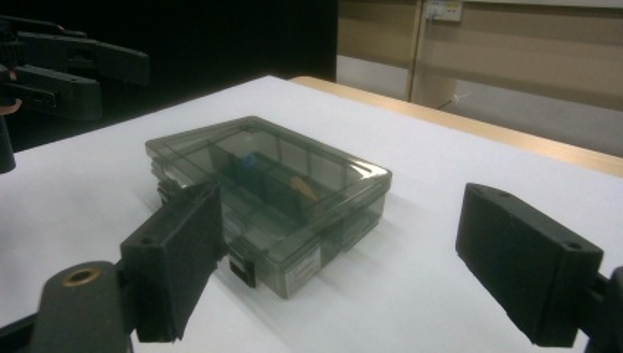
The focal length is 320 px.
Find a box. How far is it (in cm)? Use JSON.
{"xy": [315, 189], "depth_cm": 33.8}
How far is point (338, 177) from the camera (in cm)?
32.2
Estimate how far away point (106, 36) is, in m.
0.679
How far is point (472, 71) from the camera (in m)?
1.543
